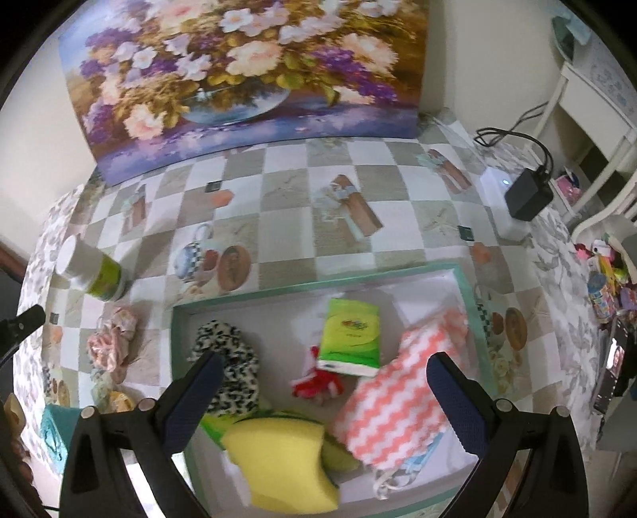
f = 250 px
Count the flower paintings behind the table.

One painting

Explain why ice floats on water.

Ice floats because water expands as it freezes, making ice less dense than liquid water.

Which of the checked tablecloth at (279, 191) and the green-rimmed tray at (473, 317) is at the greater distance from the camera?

Farther: the checked tablecloth

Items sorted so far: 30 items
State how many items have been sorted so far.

30 items

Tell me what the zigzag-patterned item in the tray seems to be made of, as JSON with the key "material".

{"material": "fabric"}

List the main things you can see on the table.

Tray, cloths, yellow item, green packet, white-capped bottle, black adapter, painting

